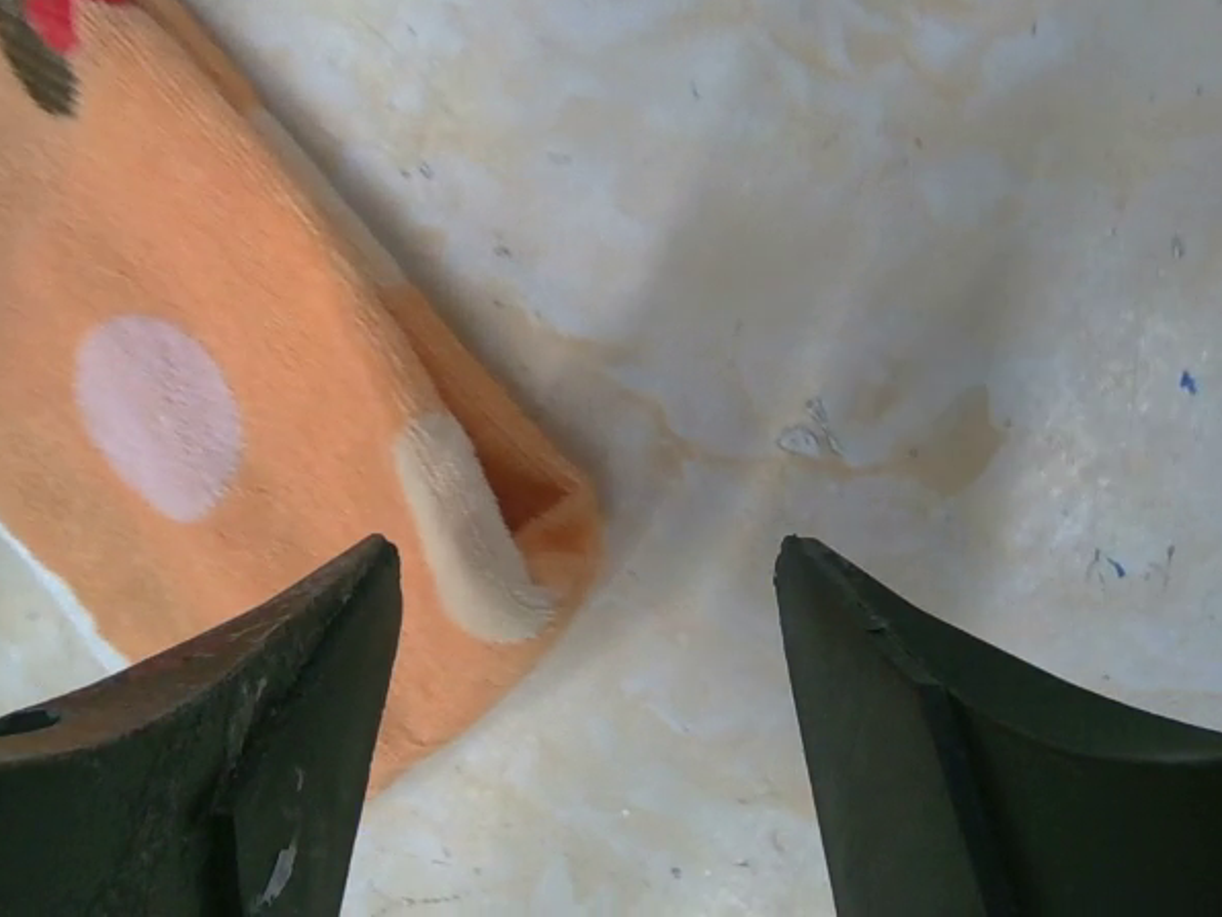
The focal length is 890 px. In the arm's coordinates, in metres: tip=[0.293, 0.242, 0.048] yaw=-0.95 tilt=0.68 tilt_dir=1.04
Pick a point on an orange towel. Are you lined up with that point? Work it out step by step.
Orange towel: at (210, 405)
Spot straight below the gripper: (647, 493)
Offset right in the picture ~ -0.094 m
Offset up in the picture ~ 0.014 m
Picture right, in the arm's axes = (cos(yaw), sin(yaw)) = (cos(-0.95), sin(-0.95)) = (0.582, -0.813)
Picture up, in the arm's axes = (-sin(yaw), cos(yaw)) = (0.813, 0.582)
Move = offset right * picture right + offset up * picture up = -0.094 * (0.582, -0.813) + 0.014 * (0.813, 0.582) = (-0.043, 0.085) m
Goal = tip + move = (0.293, 0.242) + (-0.043, 0.085) = (0.250, 0.327) m
Distance to move = sqrt((-0.043)**2 + 0.085**2) = 0.095 m
Lined up (within 0.02 m)? 0.095 >= 0.02, so no
